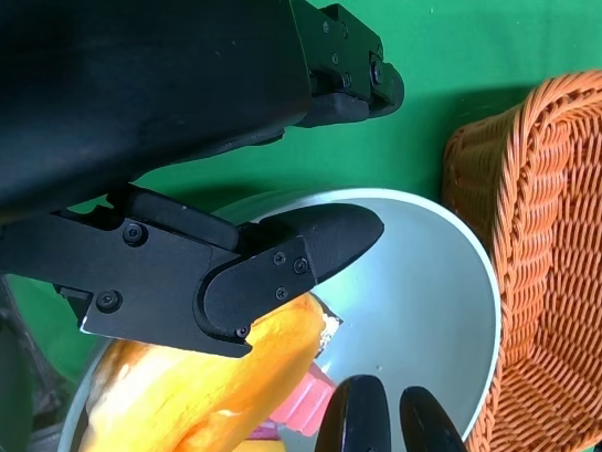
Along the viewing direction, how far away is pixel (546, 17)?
Approximately 262 mm.
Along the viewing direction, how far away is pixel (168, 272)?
Approximately 101 mm.
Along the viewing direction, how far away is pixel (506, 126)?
Approximately 188 mm.
